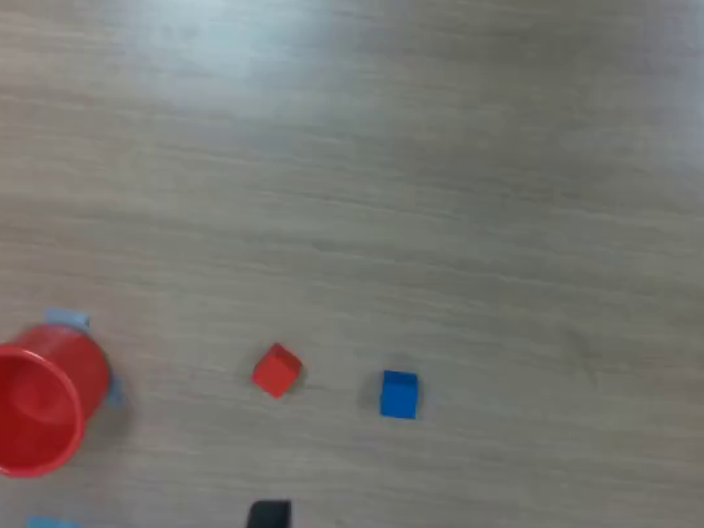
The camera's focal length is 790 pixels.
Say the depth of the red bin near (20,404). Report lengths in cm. about 60.0 centimetres
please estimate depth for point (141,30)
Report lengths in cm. about 53.7 centimetres
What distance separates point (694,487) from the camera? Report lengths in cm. about 60.2 centimetres
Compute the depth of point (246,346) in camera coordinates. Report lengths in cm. about 59.1 centimetres
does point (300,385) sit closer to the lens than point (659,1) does no
